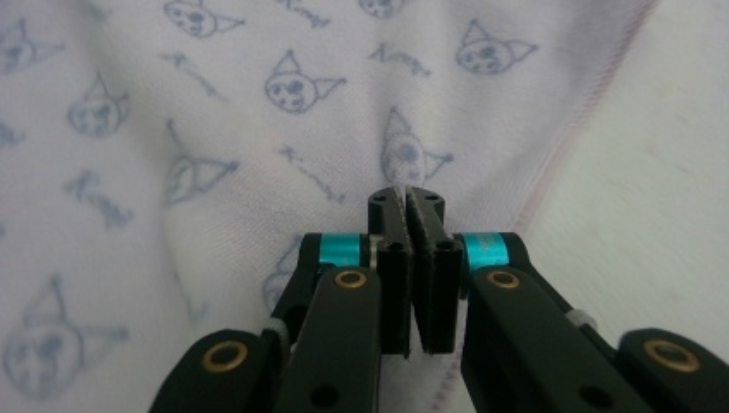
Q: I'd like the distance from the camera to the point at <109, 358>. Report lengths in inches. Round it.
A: Around 4 in
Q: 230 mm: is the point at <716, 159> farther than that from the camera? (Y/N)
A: N
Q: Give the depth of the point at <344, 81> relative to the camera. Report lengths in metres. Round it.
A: Around 0.14 m
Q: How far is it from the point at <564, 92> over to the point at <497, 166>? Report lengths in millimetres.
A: Around 46 mm
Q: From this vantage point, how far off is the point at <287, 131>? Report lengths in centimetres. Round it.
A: Around 13 cm
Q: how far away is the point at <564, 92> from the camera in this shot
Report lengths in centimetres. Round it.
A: Around 14 cm
